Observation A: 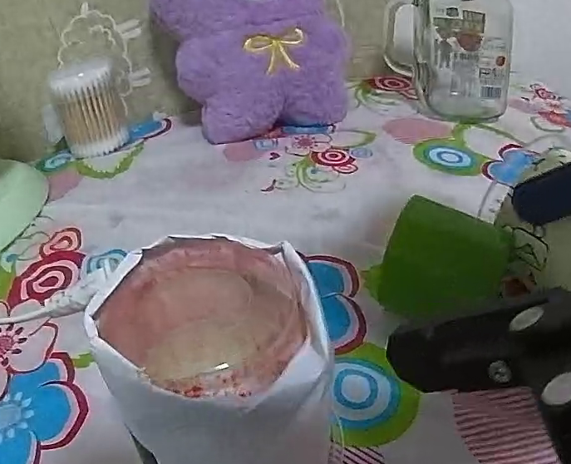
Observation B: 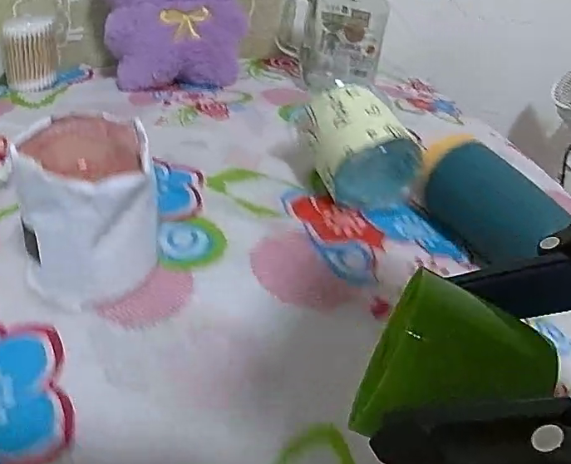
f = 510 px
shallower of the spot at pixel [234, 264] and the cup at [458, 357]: The cup at [458, 357].
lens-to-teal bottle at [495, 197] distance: 29.4 centimeters.
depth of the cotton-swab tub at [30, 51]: 44.6 centimeters.
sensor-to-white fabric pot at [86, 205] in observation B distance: 19.7 centimeters.
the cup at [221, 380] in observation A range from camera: 11.4 centimeters.
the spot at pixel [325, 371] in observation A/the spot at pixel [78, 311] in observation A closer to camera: The spot at pixel [325, 371] in observation A.
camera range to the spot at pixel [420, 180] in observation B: 32.9 centimeters.
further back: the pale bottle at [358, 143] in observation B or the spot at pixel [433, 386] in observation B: The pale bottle at [358, 143] in observation B.
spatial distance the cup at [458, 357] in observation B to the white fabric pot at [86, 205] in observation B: 15.0 centimeters.
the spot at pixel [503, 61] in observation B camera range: 76.2 centimeters.
